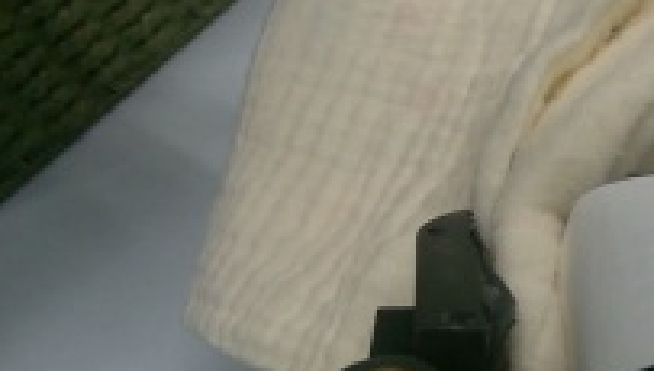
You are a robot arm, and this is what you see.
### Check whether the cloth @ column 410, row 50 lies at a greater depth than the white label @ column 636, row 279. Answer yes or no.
Yes

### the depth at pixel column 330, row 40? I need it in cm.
Estimated at 16.5 cm.

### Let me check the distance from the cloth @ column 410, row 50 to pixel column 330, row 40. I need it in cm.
Roughly 2.3 cm.

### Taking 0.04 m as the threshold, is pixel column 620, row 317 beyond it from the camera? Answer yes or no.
Yes

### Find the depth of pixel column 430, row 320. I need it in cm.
It's 7.8 cm away.

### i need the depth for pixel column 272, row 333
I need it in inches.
Approximately 5.4 in.

